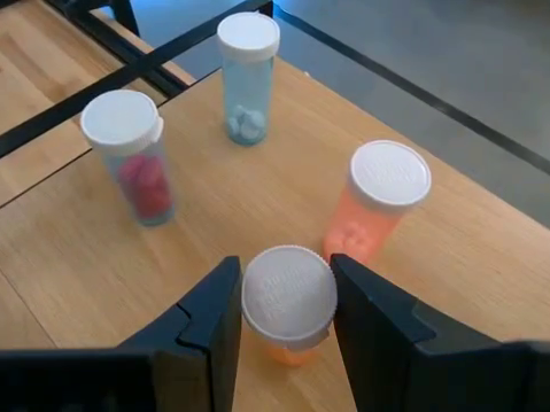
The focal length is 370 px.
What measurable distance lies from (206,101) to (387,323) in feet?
0.61

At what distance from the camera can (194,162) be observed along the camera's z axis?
199 mm

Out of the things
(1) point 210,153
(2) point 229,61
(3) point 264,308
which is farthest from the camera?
(1) point 210,153

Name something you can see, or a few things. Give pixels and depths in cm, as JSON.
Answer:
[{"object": "orange-pink bottle", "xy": [378, 207], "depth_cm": 12.1}, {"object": "pale blue bottle", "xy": [248, 76], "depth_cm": 16.4}, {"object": "orange bottle", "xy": [288, 301], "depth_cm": 9.6}, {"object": "red-filled bottle", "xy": [137, 155], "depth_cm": 12.8}]

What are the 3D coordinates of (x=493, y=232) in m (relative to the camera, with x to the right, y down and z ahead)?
(0.109, 0.013, 0.191)

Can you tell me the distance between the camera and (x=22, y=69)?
16.89 inches

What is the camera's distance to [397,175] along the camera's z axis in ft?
0.40

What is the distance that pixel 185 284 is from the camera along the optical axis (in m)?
0.16

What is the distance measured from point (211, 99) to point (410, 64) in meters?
1.92

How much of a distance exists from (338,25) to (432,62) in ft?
1.73

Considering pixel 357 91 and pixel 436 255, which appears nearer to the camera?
pixel 436 255

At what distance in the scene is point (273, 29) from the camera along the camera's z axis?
0.16 metres

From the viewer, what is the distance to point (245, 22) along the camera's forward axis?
15.9 cm

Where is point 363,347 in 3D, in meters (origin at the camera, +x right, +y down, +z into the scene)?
(0.018, 0.030, 0.079)

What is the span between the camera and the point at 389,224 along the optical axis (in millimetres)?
134

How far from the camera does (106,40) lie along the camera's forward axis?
1.493ft

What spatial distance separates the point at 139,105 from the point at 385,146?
0.09m

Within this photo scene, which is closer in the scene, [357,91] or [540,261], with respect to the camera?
[540,261]
